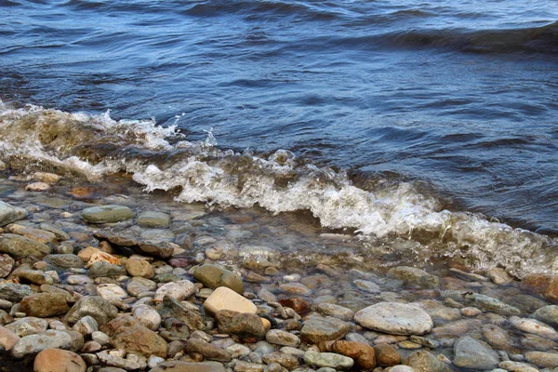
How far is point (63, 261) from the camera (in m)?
4.05
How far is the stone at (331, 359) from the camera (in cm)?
311.3
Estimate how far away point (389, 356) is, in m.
3.18
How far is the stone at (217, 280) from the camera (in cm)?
392.2
